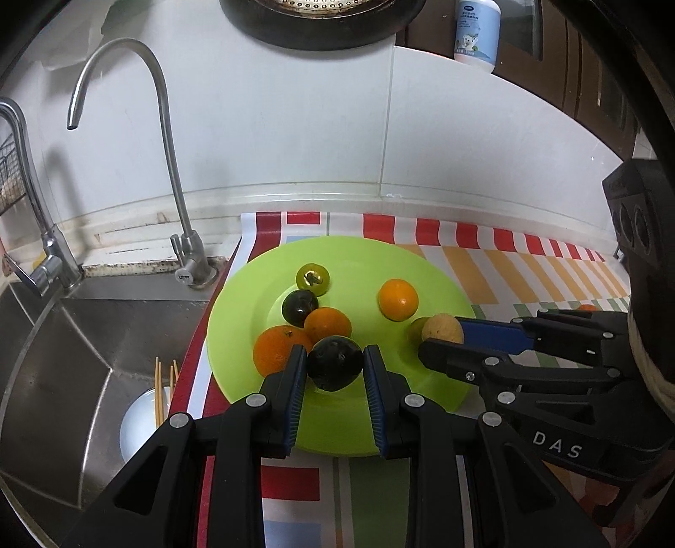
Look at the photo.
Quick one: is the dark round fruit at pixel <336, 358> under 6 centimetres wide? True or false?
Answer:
true
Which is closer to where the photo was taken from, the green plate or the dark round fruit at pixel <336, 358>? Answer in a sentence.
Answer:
Looking at the green plate and the dark round fruit at pixel <336, 358>, what sits nearer the lens is the dark round fruit.
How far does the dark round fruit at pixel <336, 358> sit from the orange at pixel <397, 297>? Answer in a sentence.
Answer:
The distance separating the orange at pixel <397, 297> and the dark round fruit at pixel <336, 358> is roughly 10.5 centimetres.
